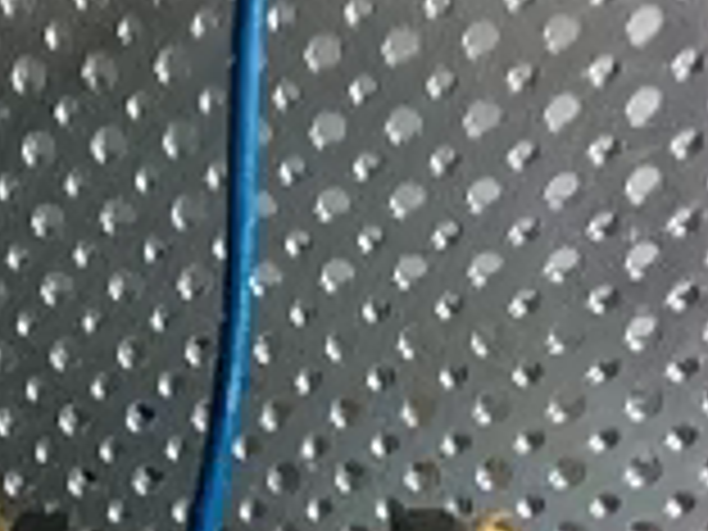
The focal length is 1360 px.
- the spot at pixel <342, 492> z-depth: 15.4 in
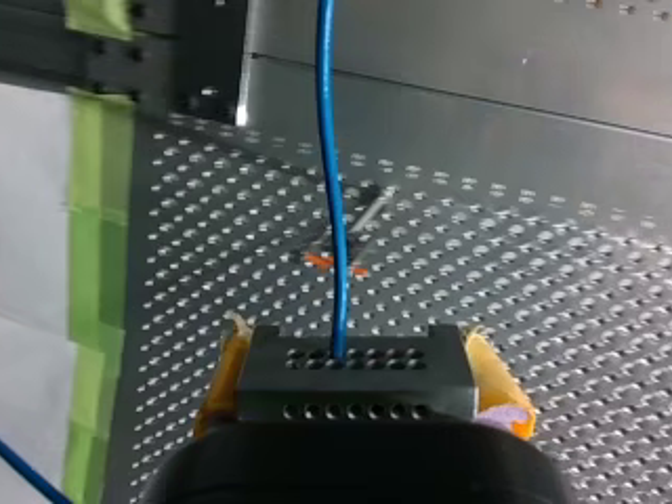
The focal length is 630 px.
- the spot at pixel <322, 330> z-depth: 19.5 in
